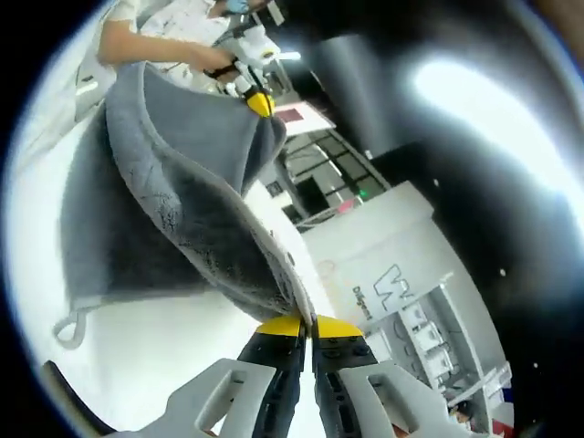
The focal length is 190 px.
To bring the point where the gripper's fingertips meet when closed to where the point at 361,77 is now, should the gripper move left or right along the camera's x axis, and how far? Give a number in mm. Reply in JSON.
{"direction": "right", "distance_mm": 210}

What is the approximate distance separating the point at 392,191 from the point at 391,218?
20.34 inches

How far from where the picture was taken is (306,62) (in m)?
0.565

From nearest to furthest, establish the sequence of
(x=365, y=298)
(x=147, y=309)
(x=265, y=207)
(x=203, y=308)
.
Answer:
(x=147, y=309)
(x=203, y=308)
(x=265, y=207)
(x=365, y=298)

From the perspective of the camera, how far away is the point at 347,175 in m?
4.189

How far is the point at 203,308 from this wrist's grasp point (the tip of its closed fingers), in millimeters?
150

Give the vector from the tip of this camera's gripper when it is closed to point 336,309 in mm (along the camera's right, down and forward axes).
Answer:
(455, 1117, 2420)

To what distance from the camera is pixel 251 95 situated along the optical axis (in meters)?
0.267

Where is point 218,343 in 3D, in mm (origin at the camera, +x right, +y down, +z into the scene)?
(-98, 134, 178)

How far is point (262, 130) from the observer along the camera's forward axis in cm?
29.5

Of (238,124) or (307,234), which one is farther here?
(307,234)

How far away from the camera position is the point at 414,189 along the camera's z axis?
2.746 meters

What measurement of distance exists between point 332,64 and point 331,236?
8.108ft

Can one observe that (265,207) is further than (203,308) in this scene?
Yes

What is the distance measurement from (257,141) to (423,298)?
2.743 m

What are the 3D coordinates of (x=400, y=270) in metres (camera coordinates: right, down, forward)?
(1.385, 0.620, 2.481)

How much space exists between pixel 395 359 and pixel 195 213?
9.267 ft

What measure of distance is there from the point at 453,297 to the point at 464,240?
829 millimetres

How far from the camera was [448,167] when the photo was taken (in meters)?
1.831

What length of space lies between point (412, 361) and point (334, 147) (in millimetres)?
4953

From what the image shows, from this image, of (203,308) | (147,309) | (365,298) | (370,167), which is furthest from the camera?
(370,167)

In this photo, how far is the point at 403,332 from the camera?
6.689 feet

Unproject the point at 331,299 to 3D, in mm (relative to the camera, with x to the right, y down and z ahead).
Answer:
(408, 1046, 2638)

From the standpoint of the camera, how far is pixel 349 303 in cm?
253.4

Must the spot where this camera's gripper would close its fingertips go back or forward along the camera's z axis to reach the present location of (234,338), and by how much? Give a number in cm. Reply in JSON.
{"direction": "forward", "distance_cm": 8.1}

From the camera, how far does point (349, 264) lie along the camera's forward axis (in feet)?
9.163

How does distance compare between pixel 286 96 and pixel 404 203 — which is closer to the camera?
pixel 404 203
